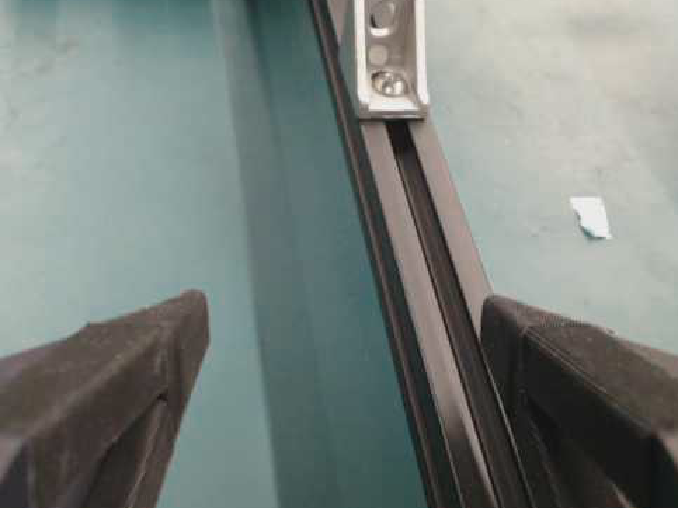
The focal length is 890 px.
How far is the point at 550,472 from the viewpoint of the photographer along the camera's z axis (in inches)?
5.22

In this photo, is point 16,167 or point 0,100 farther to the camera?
point 0,100

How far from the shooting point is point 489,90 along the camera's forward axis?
12.44 inches

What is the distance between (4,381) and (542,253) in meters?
0.181

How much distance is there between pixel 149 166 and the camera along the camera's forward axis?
263mm

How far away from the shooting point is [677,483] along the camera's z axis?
8.8 cm

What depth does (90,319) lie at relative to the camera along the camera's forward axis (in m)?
0.221

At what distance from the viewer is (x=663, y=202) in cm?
28.4

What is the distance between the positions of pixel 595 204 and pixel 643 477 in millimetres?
196

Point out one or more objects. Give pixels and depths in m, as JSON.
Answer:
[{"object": "black rail", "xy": [414, 268], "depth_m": 0.195}, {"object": "metal fitting", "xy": [392, 41], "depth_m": 0.242}]

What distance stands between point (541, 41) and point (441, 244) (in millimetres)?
167

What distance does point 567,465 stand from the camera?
13.2cm

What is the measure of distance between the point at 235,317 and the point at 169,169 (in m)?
0.060

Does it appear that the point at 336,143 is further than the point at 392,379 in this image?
Yes

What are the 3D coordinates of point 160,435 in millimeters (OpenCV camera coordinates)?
(-26, 27, 131)

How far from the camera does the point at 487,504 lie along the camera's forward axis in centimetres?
15.9

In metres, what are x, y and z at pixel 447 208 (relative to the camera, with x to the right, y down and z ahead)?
(0.025, -0.011, 0.211)

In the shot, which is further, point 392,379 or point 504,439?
point 392,379
